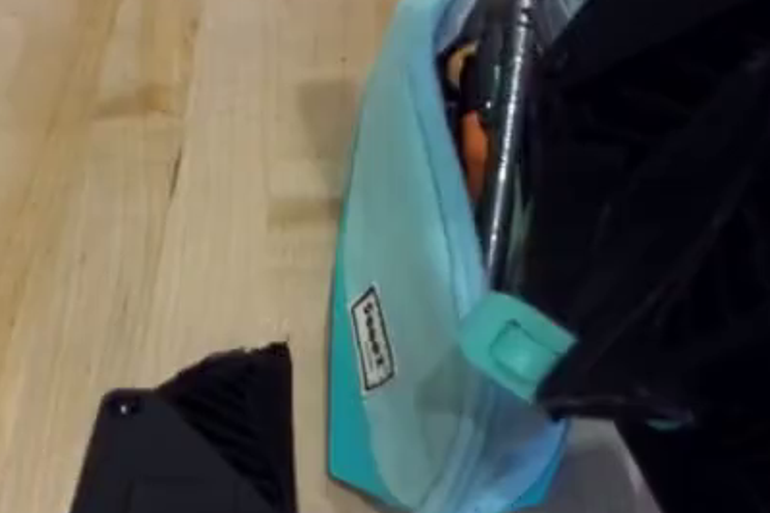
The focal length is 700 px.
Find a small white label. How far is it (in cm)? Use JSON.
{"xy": [373, 342], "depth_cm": 23.0}
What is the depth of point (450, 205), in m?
0.20
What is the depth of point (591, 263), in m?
0.14
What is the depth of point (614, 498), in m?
0.25
